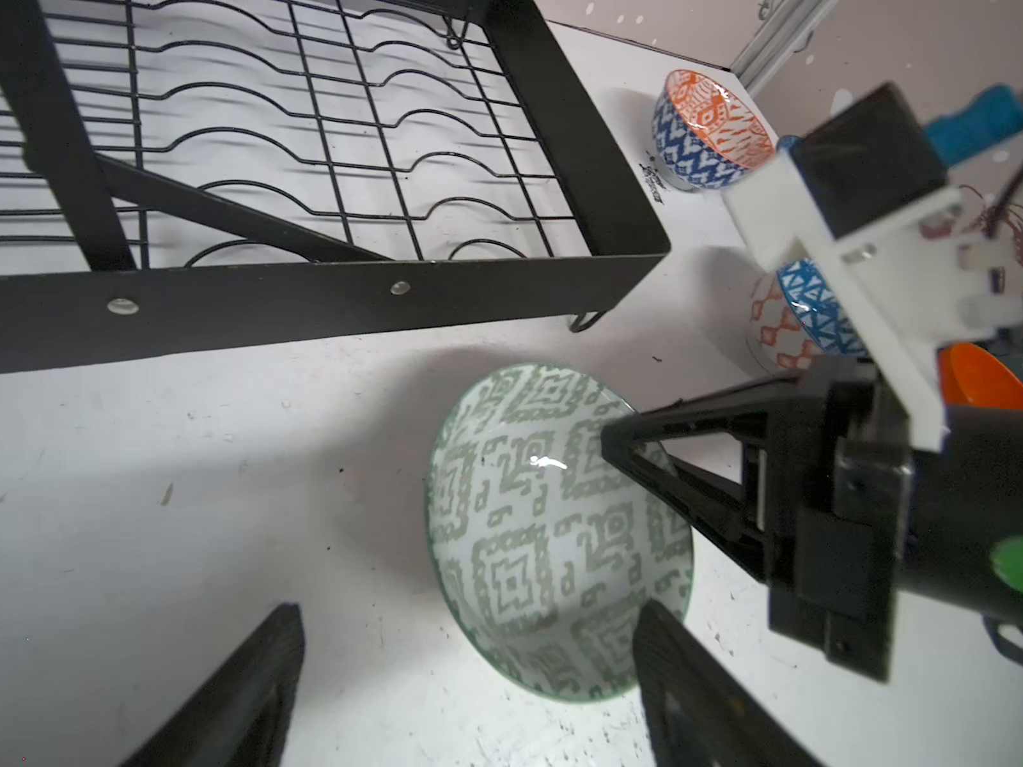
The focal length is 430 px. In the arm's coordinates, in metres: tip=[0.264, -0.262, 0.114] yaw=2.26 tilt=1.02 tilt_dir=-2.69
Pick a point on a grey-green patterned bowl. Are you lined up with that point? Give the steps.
Grey-green patterned bowl: at (555, 544)
Where the gripper would land if lowered vertically: (374, 628)
Error right in the image ~ 0.081 m
Error up in the image ~ 0.032 m
Image right, in the arm's axes = (cos(yaw), sin(yaw)) = (cos(2.26), sin(2.26)) = (-0.636, 0.772)
Image up, in the arm's axes = (-sin(yaw), cos(yaw)) = (-0.772, -0.636)
Move = error right * image right + error up * image up = 0.081 * (-0.636, 0.772) + 0.032 * (-0.772, -0.636) = (-0.076, 0.042) m
New position = tip + move = (0.264, -0.262) + (-0.076, 0.042) = (0.188, -0.220) m
Distance to move = sqrt((-0.076)**2 + 0.042**2) = 0.087 m
Lined up (within 0.02 m)? 0.087 >= 0.02, so no
